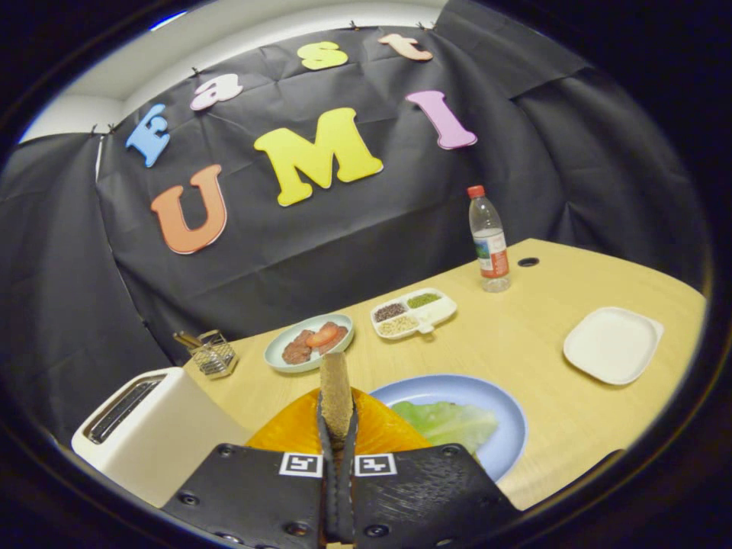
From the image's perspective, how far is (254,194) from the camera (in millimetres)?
694

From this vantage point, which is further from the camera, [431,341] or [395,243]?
[395,243]

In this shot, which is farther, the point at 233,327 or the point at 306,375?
the point at 233,327

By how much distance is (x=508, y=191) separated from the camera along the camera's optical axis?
75.3 cm

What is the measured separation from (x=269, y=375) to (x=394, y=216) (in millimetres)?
615

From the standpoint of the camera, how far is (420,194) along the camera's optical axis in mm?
744

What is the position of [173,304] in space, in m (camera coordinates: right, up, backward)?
(-0.692, -0.123, -0.680)

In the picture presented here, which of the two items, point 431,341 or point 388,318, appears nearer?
point 431,341

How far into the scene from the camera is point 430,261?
0.800m

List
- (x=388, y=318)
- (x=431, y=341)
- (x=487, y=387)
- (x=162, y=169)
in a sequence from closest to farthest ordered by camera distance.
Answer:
(x=487, y=387)
(x=431, y=341)
(x=388, y=318)
(x=162, y=169)

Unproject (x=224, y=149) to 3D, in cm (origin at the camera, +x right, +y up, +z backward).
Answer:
(-48.3, 51.2, -64.3)

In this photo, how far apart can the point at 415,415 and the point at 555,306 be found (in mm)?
323

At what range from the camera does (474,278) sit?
1.897ft

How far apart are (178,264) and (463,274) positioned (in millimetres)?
918

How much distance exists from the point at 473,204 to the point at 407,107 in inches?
23.09

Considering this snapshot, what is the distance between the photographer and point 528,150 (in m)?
0.686

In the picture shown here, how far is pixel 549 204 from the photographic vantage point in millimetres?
755

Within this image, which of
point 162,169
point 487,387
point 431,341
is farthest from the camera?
point 162,169

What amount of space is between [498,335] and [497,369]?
8.4cm

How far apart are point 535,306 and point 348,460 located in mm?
429

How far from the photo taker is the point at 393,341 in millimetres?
422

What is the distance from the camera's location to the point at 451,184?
29.39 inches

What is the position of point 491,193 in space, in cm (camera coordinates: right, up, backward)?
(45.9, 33.6, -76.0)
